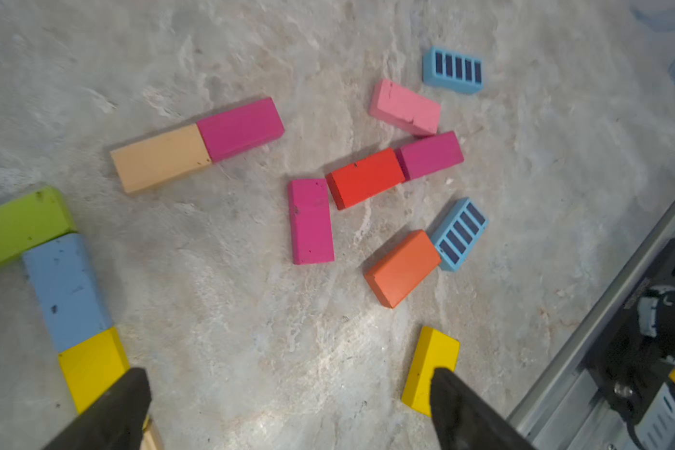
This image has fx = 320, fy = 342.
(1) how far do I still have to push forward to be even with the light blue block at pixel (67, 293)
Report lengths in cm.
Solution: 8.9 cm.
(2) For alignment with the green block at pixel (5, 229), what lateral step should the arm take? Report lengths in cm.
Solution: 17.1 cm left.
(3) remaining gripper advance to the green block at pixel (5, 229)? Report lengths in cm.
Solution: 10.3 cm.
